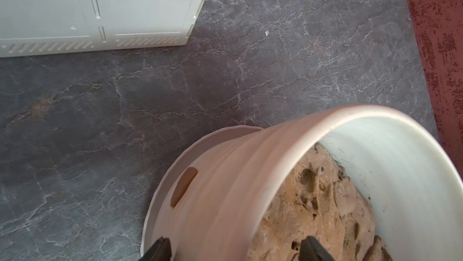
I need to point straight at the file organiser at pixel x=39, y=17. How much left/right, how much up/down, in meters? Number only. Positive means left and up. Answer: (0.138, 0.089)
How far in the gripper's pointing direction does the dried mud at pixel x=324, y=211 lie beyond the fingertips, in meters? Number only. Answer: 0.052
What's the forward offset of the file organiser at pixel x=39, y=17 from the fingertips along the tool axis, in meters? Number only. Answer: 0.100
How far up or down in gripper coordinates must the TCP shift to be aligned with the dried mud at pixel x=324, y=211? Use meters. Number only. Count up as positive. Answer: -0.035
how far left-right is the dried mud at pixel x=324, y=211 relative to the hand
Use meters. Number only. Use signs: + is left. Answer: -0.068
